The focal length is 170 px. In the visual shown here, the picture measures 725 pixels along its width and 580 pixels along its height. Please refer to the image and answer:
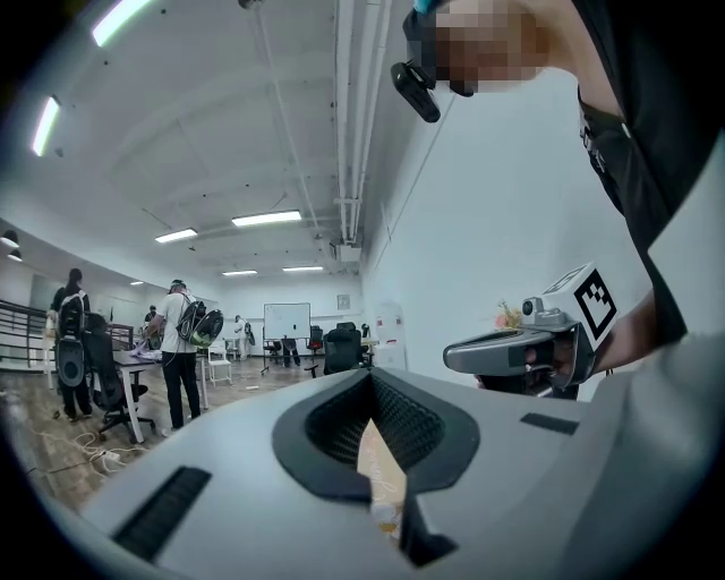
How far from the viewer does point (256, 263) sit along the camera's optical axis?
16.052 feet

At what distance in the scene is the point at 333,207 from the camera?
129.88 inches

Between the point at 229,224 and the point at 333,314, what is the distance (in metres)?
3.644

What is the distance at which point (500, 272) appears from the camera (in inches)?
23.42

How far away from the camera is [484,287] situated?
690 mm

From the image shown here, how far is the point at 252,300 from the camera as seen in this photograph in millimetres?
4954

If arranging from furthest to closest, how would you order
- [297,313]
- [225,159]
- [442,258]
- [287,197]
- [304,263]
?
[304,263] → [297,313] → [287,197] → [225,159] → [442,258]

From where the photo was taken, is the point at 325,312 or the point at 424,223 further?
the point at 325,312

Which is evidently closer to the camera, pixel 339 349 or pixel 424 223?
pixel 424 223

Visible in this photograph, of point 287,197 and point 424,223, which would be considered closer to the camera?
point 424,223

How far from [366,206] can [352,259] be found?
146.1 cm

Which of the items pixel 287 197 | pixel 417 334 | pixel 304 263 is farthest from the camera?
pixel 304 263

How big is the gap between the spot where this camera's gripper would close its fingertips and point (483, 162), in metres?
0.921

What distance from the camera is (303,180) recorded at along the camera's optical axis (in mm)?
2010

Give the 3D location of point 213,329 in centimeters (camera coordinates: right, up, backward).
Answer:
(-144.2, -39.3, -130.8)

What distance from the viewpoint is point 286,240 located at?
414.6cm

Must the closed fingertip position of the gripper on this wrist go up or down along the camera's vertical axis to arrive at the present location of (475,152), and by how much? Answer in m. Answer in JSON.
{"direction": "up", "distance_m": 0.689}

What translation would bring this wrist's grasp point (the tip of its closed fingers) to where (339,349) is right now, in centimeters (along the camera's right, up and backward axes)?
(-33.6, -75.3, -205.5)

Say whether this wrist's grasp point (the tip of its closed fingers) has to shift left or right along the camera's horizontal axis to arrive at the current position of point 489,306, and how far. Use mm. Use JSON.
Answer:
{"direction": "right", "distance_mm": 547}

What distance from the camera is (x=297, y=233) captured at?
3961 mm

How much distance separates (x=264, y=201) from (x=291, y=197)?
560mm

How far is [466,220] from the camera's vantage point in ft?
2.521

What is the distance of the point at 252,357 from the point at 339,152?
6378mm

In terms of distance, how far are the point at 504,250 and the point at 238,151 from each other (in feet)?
10.849

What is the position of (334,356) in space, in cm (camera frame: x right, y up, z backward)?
(-38.3, -88.6, -212.0)

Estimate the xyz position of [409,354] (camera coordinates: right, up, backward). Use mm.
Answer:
(453, -662, -1627)

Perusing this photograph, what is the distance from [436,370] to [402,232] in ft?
4.275
